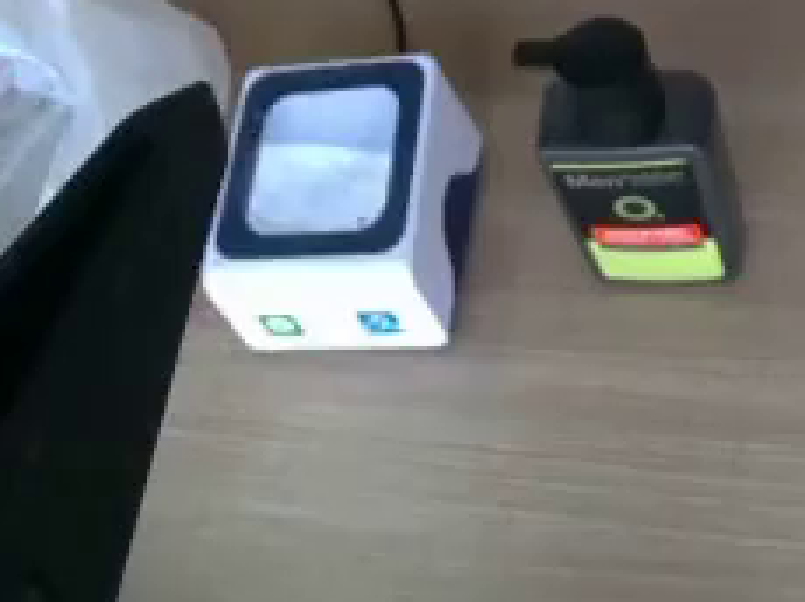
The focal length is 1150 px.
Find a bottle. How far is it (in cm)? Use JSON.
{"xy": [631, 120], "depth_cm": 39.6}
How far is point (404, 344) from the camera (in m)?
0.486
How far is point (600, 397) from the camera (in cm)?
46.8
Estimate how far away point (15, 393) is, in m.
0.083
